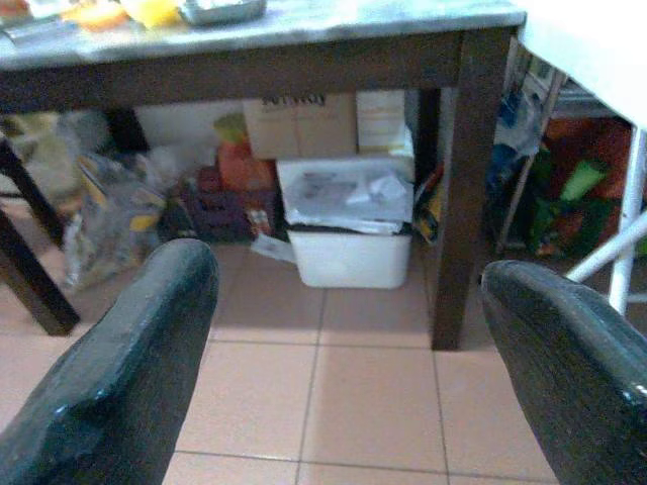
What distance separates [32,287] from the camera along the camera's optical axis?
0.986 m

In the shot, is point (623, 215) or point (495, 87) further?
point (623, 215)

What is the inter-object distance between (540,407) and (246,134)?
120.2 cm

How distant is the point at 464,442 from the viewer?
804mm

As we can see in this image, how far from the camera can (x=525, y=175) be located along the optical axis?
3.274 feet

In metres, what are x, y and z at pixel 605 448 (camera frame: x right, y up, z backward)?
(0.041, -0.031, -0.061)

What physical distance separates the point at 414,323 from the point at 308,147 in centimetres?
55.6

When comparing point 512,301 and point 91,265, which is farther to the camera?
point 91,265

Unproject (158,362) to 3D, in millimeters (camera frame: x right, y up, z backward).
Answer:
(-28, -20, -67)

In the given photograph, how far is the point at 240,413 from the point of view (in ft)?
2.924

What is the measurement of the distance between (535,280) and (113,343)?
7.7 centimetres

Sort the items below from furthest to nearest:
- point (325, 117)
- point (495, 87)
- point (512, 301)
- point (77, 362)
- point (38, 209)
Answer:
1. point (38, 209)
2. point (325, 117)
3. point (495, 87)
4. point (512, 301)
5. point (77, 362)

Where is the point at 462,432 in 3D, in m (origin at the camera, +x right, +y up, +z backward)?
(0.267, -0.389, -0.818)

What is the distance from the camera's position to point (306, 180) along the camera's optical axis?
1121 millimetres

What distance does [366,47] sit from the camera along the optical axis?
573mm

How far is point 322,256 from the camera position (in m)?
1.067

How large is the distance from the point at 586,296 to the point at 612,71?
14.06 inches

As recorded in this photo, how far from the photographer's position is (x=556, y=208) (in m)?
0.978

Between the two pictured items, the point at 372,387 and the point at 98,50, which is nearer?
the point at 98,50

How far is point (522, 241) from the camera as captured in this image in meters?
1.155

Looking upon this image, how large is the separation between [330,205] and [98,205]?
26.26 inches

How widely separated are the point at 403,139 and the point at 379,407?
2.309 feet

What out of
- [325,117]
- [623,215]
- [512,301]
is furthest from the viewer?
[325,117]
